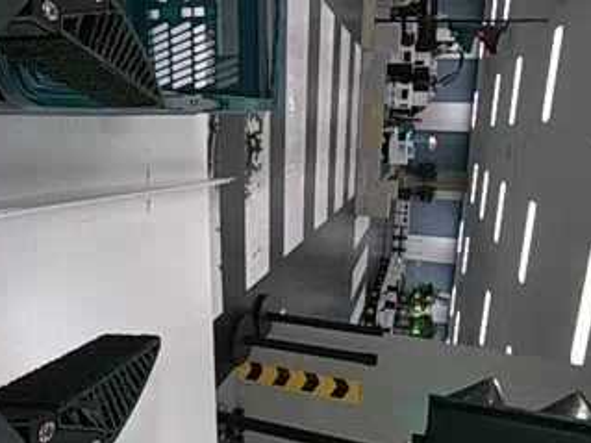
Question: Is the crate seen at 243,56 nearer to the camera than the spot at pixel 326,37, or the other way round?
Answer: crate seen at 243,56

